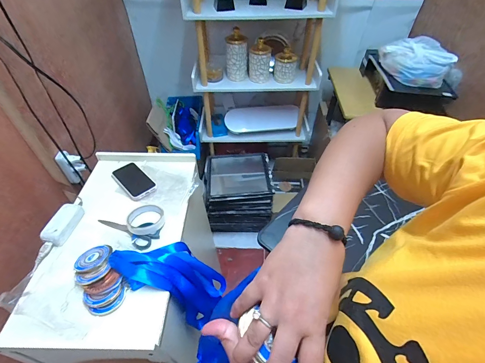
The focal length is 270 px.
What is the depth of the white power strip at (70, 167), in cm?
86.0
